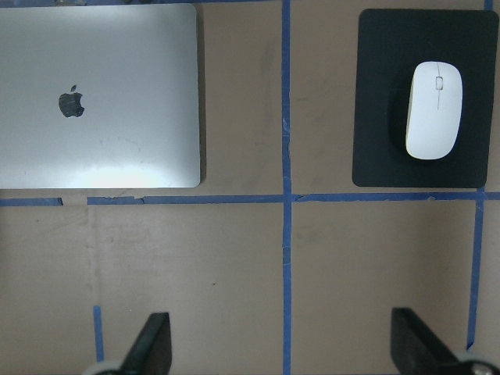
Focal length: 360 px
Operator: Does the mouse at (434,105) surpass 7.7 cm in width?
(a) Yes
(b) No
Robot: b
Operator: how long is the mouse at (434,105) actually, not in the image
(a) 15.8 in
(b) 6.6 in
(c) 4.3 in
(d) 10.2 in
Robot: c
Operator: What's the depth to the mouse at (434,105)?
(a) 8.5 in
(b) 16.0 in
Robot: b
